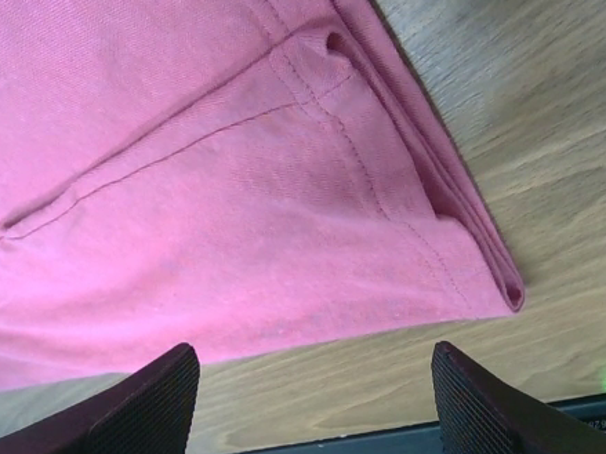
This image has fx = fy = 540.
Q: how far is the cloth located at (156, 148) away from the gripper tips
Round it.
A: 0.09 m
